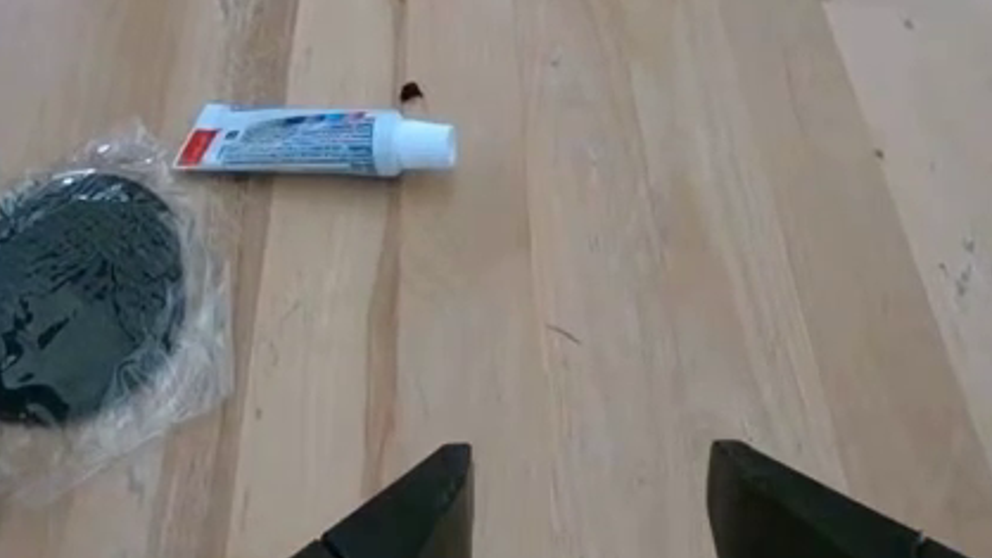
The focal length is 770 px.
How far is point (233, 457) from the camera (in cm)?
23.3
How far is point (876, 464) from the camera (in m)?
0.24
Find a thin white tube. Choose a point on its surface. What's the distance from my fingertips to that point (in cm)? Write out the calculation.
Where the fingertips would meet: at (593, 474), depth ≈ 10.9 cm
Thin white tube: at (316, 146), depth ≈ 27.5 cm
Forward = object depth - fingertip depth = 27.5 - 10.9 = 16.6 cm
Right of the fingertips ≈ -8.3 cm
Down from the fingertips ≈ -8.9 cm
Total distance = √(forward² + right² + down²) = √(16.6² + (-8.3)² + (-8.9)²) = 20.6 cm
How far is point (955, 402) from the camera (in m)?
0.25
